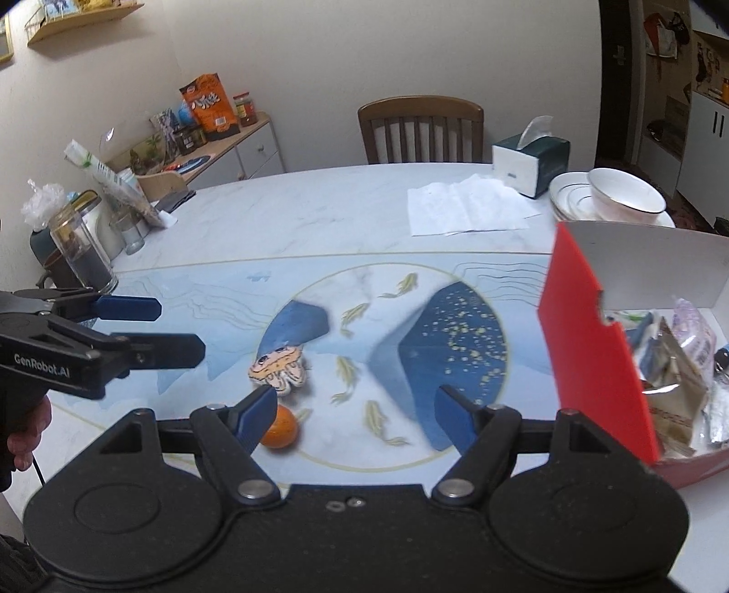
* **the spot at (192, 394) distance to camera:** 31.5 centimeters.
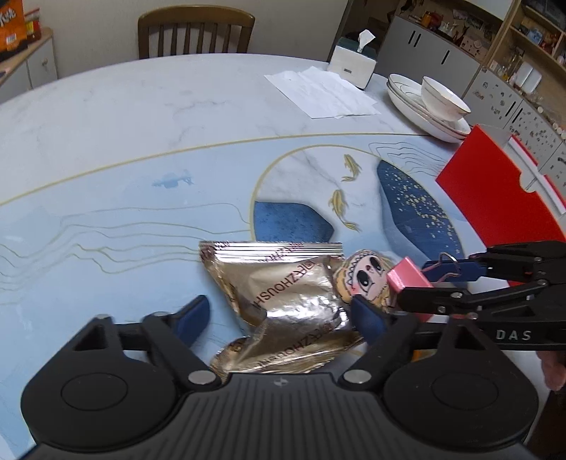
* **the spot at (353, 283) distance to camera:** 16.5 centimeters.
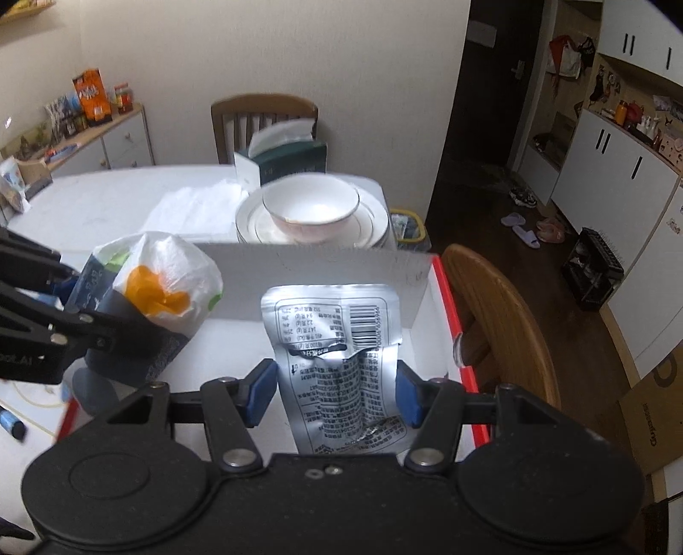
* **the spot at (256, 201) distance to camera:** 43.7 centimeters.
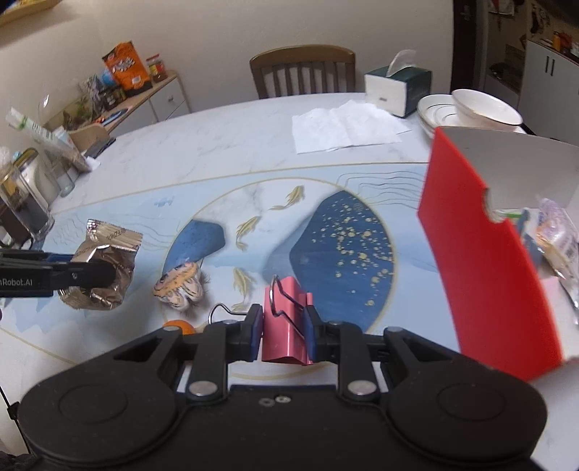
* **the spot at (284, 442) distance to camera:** 4.2 centimeters.
